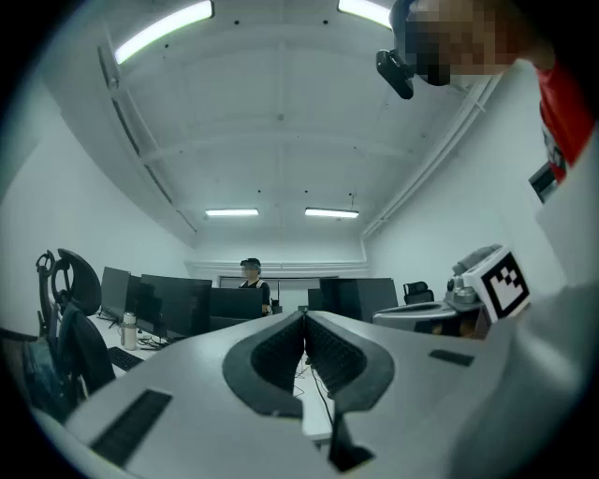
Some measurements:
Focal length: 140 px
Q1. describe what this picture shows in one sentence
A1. A fisheye view past a gripper's dark jaws into a white room with desks, monitors and office chairs, with one person close by at the upper right and another in a cap further back.

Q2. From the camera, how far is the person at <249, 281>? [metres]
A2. approximately 1.62 meters

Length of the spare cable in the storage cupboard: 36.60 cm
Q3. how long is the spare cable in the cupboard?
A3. 36.60 cm

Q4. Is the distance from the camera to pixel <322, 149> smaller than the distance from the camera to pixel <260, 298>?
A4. no

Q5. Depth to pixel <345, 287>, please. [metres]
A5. approximately 0.67 meters

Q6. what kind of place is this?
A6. An office with computer desks

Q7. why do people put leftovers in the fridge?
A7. The cold slows the growth of bacteria, so the food keeps for longer.

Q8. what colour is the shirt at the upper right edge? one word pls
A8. Red

